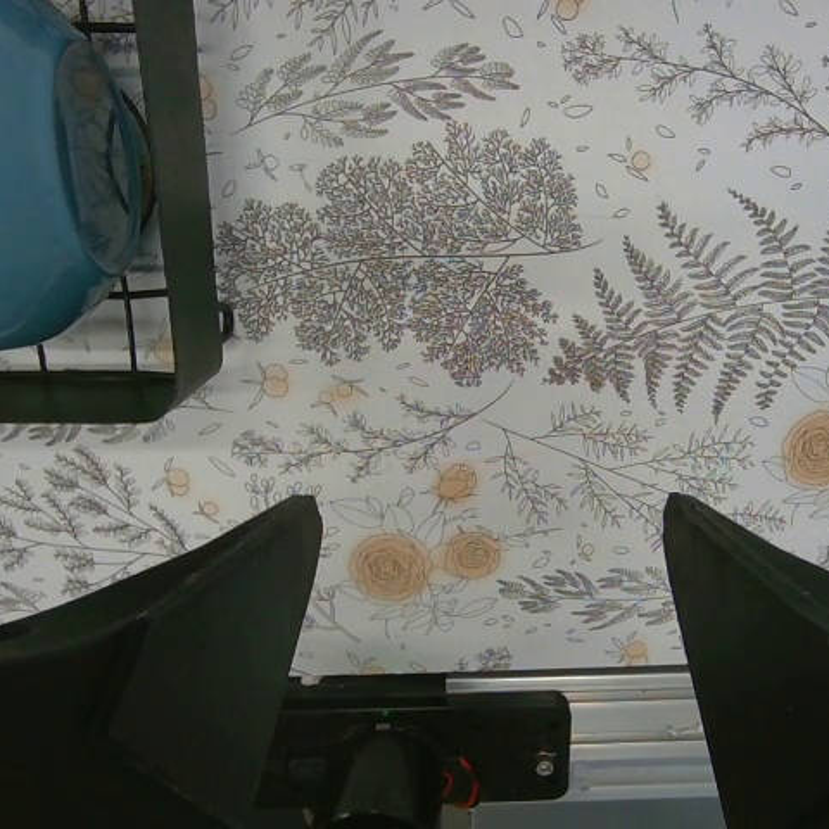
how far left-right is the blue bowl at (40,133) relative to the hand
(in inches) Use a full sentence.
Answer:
To line the gripper up with the blue bowl at (40,133), it needs to move 4.7 in to the left.
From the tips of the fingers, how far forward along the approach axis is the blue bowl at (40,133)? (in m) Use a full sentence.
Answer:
The axial distance from the jaws to the blue bowl at (40,133) is 0.089 m.
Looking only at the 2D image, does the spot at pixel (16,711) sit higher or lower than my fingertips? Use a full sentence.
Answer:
The spot at pixel (16,711) is lower in the 2D image.
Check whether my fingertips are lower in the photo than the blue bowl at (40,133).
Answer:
Yes.
